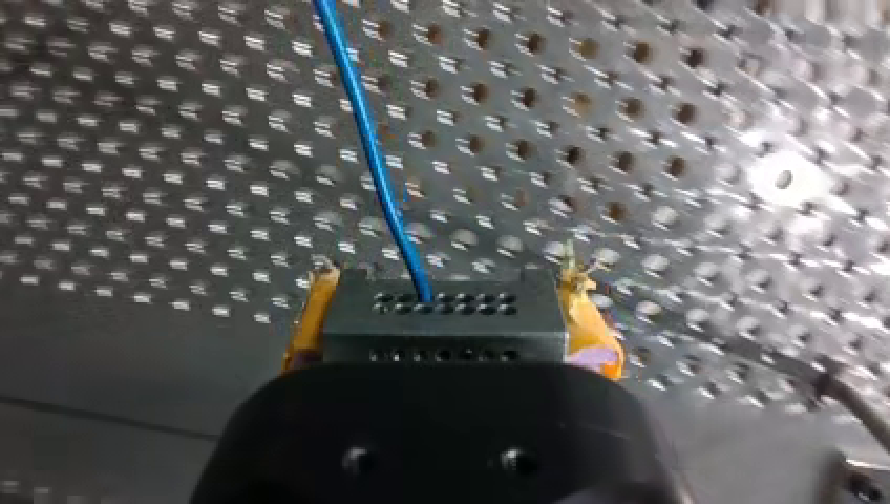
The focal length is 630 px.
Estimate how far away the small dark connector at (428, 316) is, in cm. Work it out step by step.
Physical size ≈ 4.3 cm
Edge pixels: (326, 316), (563, 316)
Size in the image = 563 - 326 = 237 px
Distance = focal length × physical size / size in the image = 630 × 4.3 / 237 = 11.4 cm
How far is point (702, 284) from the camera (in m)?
0.260
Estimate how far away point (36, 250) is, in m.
0.304
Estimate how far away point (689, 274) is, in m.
0.260
